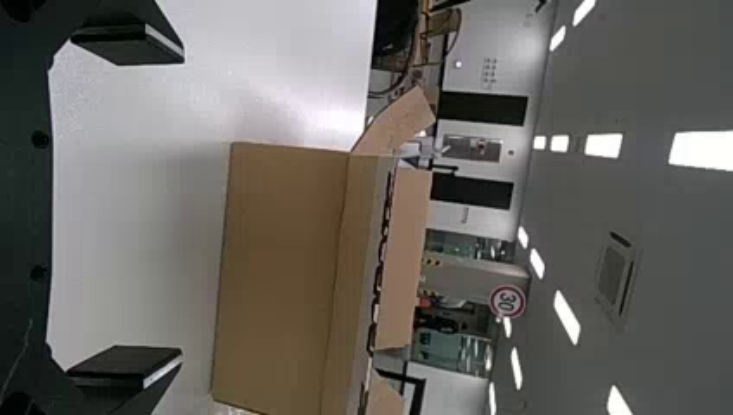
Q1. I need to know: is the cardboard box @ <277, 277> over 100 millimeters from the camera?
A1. Yes.

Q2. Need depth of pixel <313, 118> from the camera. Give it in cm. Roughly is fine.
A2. About 49 centimeters.

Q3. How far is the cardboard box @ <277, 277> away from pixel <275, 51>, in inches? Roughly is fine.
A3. About 9 inches.

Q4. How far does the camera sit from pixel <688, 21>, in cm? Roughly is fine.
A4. About 329 centimeters.

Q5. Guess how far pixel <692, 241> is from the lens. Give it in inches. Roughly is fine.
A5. About 109 inches.

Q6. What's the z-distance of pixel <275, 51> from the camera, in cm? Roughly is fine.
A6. About 38 centimeters.

